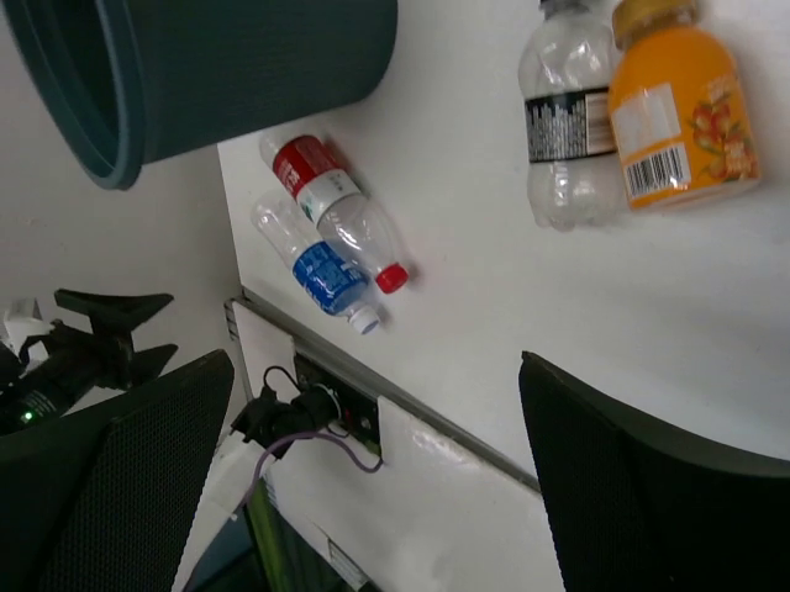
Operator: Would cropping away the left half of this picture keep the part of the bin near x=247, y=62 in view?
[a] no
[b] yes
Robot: a
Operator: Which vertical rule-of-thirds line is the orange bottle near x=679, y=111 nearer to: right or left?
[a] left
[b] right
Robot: b
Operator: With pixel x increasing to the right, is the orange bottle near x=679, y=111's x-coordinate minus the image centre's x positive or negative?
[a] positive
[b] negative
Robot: a
